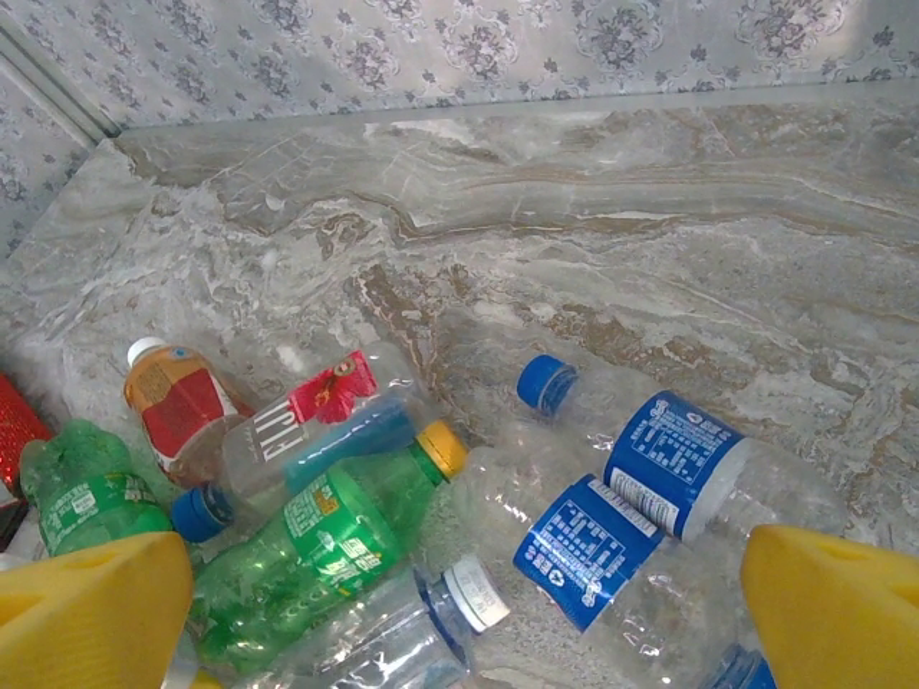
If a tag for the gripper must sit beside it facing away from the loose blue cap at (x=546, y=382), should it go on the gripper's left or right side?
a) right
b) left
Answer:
b
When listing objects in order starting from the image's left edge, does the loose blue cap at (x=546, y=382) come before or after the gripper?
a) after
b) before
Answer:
a
